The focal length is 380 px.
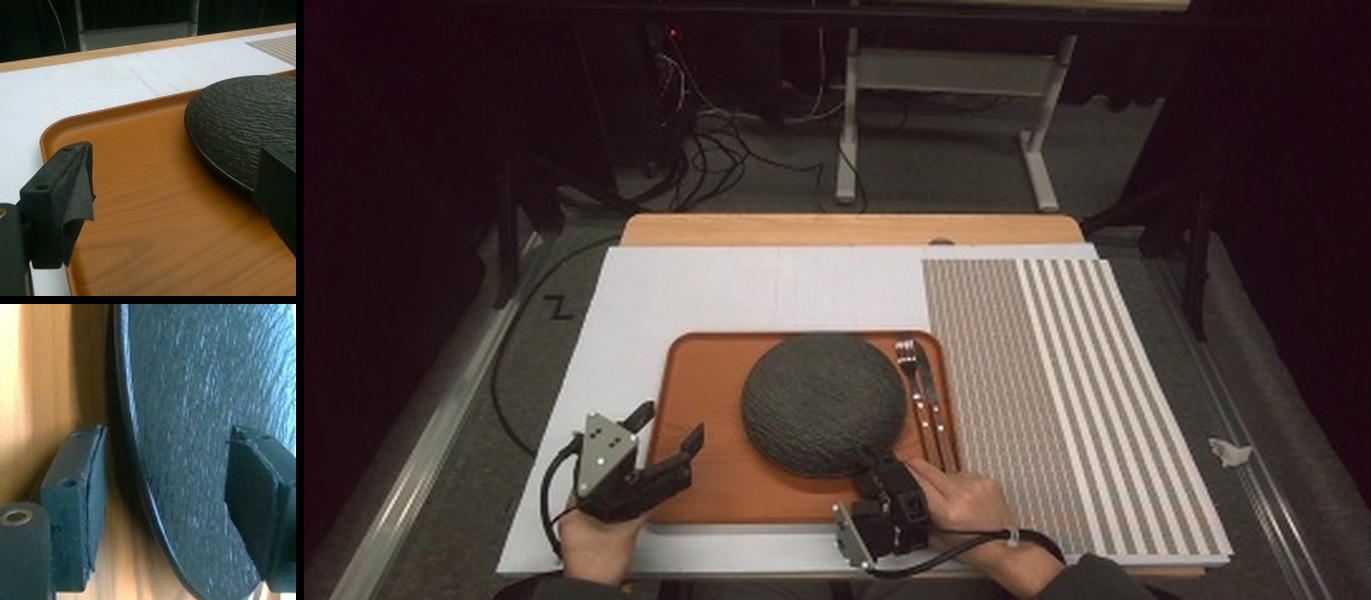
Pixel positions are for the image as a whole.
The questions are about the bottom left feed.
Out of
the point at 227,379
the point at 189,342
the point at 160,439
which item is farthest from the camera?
the point at 227,379

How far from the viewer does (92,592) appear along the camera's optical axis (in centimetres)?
11.7

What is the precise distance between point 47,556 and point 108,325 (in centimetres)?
8.6

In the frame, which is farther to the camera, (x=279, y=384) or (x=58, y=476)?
(x=279, y=384)

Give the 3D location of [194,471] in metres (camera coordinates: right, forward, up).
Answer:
(0.019, 0.151, -0.008)

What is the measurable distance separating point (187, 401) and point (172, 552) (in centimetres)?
6.0

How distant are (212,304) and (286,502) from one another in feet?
0.398

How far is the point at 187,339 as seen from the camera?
0.150 metres

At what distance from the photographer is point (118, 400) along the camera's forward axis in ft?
0.418

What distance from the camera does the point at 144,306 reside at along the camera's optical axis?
122 mm

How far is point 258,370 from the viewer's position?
0.722 ft

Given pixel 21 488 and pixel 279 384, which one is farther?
pixel 279 384

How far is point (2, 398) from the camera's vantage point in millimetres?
88

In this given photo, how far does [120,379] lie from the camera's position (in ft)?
0.333

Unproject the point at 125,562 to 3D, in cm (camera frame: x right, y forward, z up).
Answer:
(-0.8, 13.1, -3.9)

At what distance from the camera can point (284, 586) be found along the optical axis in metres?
0.081

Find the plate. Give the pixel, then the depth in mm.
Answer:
(203, 370), 161 mm

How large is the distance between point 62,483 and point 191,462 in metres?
0.082
